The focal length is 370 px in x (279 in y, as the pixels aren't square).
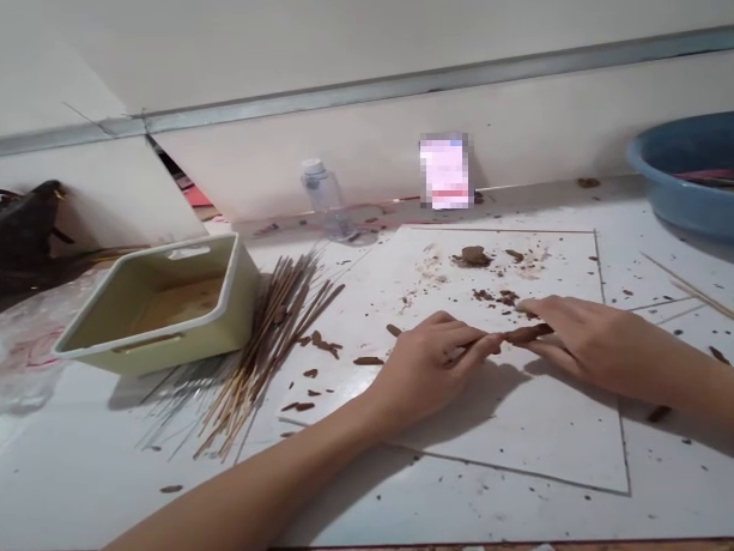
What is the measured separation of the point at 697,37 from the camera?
43.6 centimetres

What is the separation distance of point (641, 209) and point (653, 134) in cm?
16.5

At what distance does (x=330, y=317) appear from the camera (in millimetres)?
510

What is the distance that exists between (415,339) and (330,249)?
0.401 meters

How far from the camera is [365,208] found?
0.806 m

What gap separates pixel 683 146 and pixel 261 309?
76.2cm

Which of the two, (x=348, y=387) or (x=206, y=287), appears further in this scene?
(x=206, y=287)

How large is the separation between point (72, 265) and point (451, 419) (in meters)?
0.940

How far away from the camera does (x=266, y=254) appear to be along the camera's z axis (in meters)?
0.718

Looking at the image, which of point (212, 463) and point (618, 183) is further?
point (618, 183)

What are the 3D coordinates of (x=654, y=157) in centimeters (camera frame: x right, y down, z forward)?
(49.9, -27.3, 58.1)

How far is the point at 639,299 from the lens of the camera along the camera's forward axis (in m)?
0.409

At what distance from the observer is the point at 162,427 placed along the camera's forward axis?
0.436m

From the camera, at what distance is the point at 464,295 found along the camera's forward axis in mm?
477

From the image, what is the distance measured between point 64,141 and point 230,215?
30.4cm

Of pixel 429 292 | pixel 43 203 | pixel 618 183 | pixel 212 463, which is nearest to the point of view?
pixel 212 463

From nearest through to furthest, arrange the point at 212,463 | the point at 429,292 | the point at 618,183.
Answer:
the point at 212,463 < the point at 429,292 < the point at 618,183

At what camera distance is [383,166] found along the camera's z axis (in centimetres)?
69.9

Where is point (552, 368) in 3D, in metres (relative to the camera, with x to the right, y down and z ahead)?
(0.186, 0.123, 0.350)

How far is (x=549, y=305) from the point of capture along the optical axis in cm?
30.7

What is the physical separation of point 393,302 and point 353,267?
139mm

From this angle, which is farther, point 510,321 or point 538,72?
point 538,72

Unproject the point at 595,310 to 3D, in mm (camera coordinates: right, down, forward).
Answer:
(197, 40, 295)
